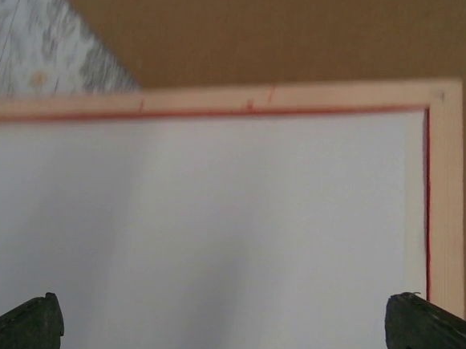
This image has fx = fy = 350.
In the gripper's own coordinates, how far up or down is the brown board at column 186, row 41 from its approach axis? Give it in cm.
Up 6.2 cm
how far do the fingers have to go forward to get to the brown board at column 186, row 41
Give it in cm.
21.2 cm
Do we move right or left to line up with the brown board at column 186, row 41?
Left
